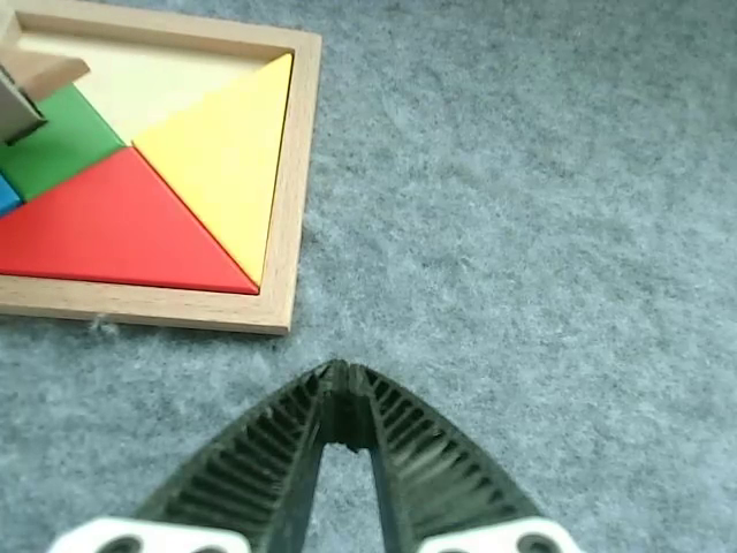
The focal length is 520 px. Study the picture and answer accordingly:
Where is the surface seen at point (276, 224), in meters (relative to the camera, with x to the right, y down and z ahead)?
(-0.035, -0.017, 0.171)

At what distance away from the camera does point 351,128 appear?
20.1cm

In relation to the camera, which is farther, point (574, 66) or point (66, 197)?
point (574, 66)

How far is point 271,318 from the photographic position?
0.159 meters

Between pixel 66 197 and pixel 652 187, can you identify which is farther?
pixel 652 187

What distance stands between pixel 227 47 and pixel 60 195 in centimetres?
8.4

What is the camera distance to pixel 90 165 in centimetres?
16.8

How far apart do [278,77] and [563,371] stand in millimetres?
147

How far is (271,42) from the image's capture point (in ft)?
0.658

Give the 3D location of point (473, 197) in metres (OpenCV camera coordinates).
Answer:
(0.035, -0.030, 0.197)

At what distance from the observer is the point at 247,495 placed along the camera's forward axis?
83mm

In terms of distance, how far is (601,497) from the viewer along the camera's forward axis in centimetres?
16.0

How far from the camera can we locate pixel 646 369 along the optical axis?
0.179 m

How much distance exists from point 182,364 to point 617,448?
13.9 cm

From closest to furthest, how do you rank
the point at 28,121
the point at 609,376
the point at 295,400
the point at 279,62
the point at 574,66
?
the point at 295,400, the point at 28,121, the point at 609,376, the point at 279,62, the point at 574,66

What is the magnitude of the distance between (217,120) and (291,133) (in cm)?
2.6

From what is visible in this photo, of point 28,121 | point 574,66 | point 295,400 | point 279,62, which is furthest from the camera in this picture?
point 574,66

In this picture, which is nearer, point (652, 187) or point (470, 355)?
point (470, 355)

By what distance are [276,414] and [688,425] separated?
14.3cm

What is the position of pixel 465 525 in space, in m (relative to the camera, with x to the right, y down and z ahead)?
(0.012, 0.037, 0.077)

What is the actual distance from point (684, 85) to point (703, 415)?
0.151 m

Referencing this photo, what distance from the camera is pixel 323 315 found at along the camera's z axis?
170 mm

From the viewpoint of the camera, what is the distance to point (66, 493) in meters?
0.140
